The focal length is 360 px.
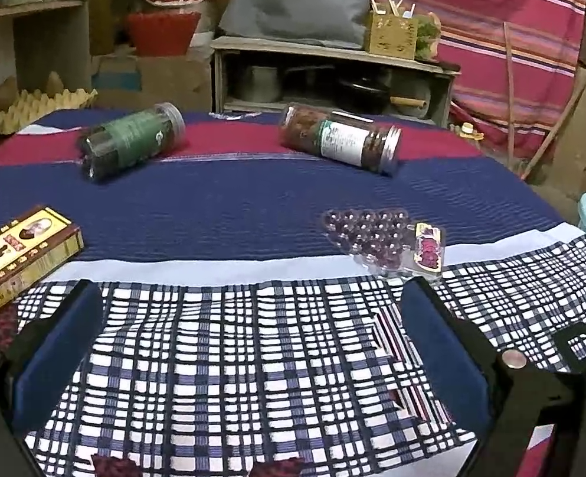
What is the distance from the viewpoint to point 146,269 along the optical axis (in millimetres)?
254

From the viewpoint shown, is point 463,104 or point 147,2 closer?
point 147,2

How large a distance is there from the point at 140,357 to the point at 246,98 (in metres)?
1.039

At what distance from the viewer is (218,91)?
98.9cm

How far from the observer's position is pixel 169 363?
0.193 m

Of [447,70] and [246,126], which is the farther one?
[447,70]

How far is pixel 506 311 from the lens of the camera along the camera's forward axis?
0.803ft

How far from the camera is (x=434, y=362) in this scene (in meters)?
0.093

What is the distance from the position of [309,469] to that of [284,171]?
30.8cm

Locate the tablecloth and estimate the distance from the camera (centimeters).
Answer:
(250,207), 33.5 centimeters

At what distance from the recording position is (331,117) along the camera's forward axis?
41.3 centimetres

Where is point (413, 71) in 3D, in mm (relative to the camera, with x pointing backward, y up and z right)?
(-1046, 518, 404)

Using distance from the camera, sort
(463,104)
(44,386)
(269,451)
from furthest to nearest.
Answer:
(463,104) > (269,451) > (44,386)

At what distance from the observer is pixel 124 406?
0.545 ft

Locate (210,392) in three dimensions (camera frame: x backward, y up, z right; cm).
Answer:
(-18.3, -8.5, -4.2)

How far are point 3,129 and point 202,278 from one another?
718 millimetres

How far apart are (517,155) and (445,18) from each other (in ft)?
2.507

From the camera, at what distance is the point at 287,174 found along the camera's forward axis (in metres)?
0.392
